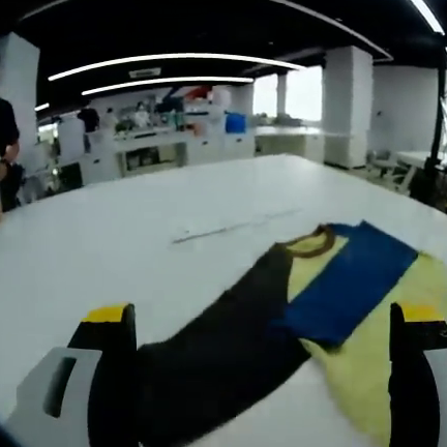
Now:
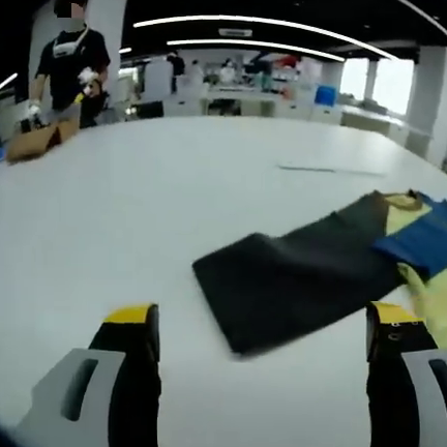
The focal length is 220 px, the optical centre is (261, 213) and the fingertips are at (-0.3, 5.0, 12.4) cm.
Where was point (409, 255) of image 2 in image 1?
[313, 323]
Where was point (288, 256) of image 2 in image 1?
[176, 362]
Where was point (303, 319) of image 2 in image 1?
[210, 415]
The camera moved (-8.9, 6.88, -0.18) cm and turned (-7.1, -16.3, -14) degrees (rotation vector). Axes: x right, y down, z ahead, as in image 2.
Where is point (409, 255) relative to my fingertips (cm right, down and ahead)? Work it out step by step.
Match in image 1: (313, 323)
Lens distortion: too large to triangulate
Estimated depth ≈ 23.1 cm
Right of the camera ≈ 18.8 cm
Down from the camera ≈ 5.3 cm
Offset = (right, down, depth) − fingertips = (18.8, 5.3, 23.1) − (-0.3, 5.0, 12.4) = (19.1, 0.3, 10.7) cm
Between the fingers? no
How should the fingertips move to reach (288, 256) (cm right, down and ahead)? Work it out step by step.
Match in image 1: (176, 362)
Lens distortion: too large to triangulate
Estimated depth ≈ 22.4 cm
Right of the camera = (x − centre x) × depth ÷ focal length = (288 − 261) × 22.4 ÷ 220 = 2.7 cm
Down from the camera = (y − centre y) × depth ÷ focal length = (256 − 213) × 22.4 ÷ 220 = 4.4 cm
Offset = (right, down, depth) − fingertips = (2.7, 4.4, 22.4) − (-0.3, 5.0, 12.4) = (3.0, -0.6, 10.0) cm
Between the fingers? no
